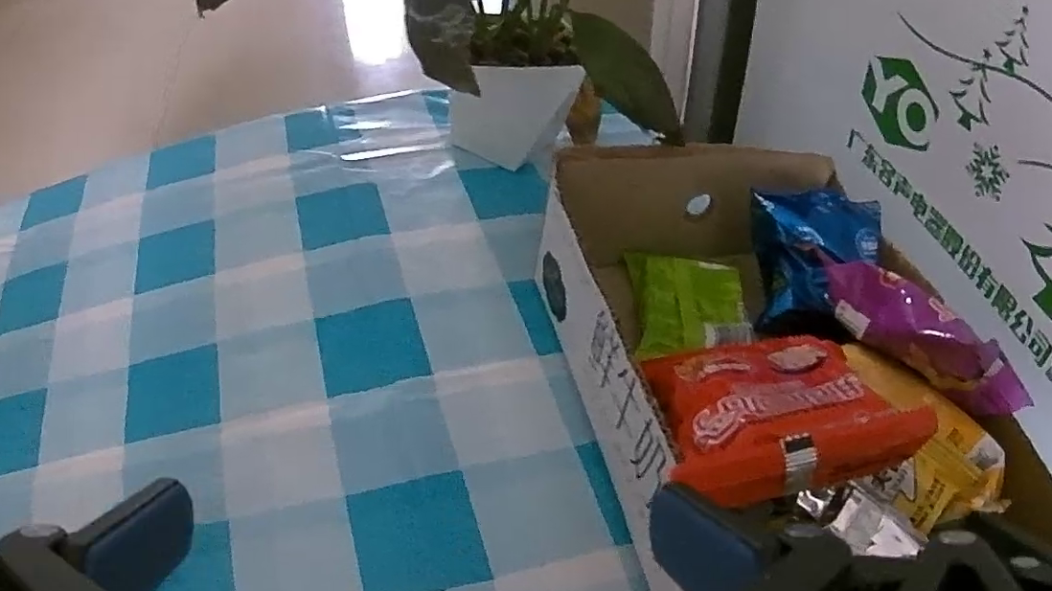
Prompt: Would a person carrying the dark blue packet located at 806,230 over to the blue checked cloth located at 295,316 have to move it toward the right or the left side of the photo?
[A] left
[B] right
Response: [A]

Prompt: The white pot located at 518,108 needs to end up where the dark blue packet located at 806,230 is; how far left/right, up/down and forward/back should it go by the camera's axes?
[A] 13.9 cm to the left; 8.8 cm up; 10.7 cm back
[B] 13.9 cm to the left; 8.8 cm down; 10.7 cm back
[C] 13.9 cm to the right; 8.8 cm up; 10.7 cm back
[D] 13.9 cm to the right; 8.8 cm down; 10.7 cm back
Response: [D]

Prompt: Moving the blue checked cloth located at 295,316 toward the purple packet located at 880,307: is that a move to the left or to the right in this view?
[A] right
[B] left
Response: [A]

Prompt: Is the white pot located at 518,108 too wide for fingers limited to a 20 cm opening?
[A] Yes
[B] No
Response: [B]

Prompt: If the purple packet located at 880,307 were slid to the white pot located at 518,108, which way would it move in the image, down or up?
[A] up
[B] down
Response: [A]

